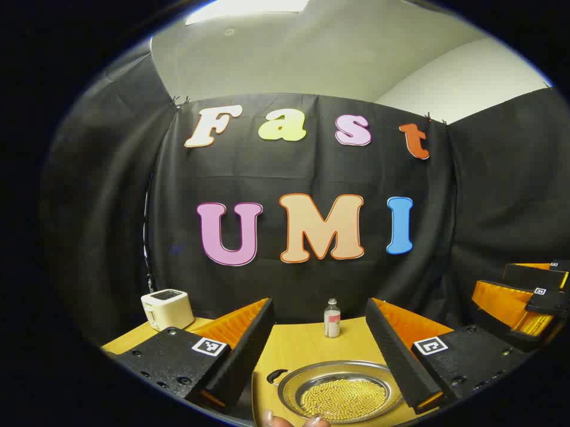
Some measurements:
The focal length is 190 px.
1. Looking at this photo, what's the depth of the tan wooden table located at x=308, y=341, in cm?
Approximately 55.3 cm.
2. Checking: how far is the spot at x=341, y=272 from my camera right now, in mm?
It's 741 mm away.
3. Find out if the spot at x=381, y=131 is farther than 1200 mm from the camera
nope
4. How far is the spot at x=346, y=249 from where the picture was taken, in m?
Maybe 0.739 m.
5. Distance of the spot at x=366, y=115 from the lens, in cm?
79.8 cm.
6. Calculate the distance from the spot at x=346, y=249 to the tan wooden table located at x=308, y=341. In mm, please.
About 453 mm, straight-line.
